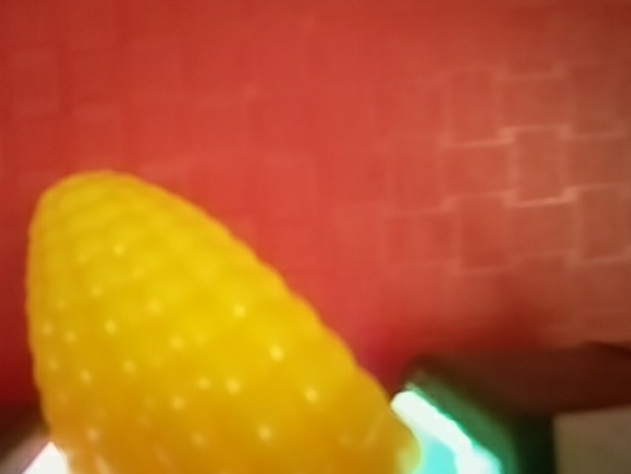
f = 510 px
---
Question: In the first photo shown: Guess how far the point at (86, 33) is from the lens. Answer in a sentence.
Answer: Relative to the camera, the point at (86, 33) sits at a depth of 79mm.

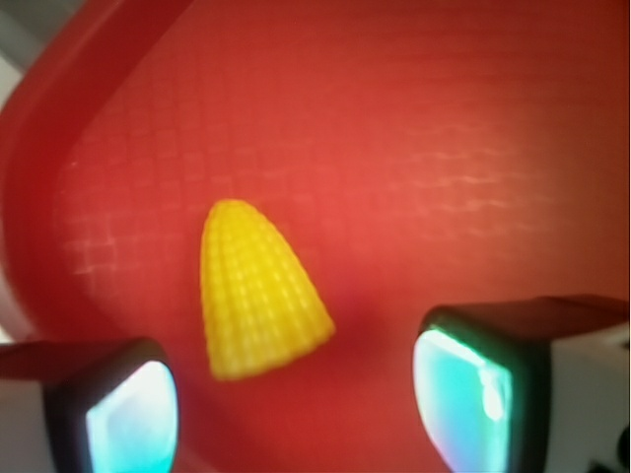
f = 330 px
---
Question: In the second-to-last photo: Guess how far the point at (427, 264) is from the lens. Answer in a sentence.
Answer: The point at (427, 264) appears at a camera distance of 87mm.

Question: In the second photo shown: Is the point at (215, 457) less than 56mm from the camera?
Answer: nope

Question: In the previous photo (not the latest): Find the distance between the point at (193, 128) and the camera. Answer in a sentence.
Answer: In camera coordinates, the point at (193, 128) has a depth of 81mm.

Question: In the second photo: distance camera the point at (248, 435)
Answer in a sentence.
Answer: The point at (248, 435) sits 97mm from the camera.

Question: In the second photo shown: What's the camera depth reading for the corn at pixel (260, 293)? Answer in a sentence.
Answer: The depth of the corn at pixel (260, 293) is 75mm.

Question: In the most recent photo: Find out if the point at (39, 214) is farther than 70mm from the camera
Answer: yep

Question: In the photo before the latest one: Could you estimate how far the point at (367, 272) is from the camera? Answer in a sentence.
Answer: Measured from the camera, the point at (367, 272) is 86mm away.

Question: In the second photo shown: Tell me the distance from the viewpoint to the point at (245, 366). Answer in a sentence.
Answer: From the lens, the point at (245, 366) is about 69mm away.

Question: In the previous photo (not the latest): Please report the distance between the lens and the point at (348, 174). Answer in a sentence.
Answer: Looking through the camera, the point at (348, 174) is about 85mm away.

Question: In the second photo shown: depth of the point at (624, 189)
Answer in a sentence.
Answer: The point at (624, 189) lies at roughly 100mm from the camera.

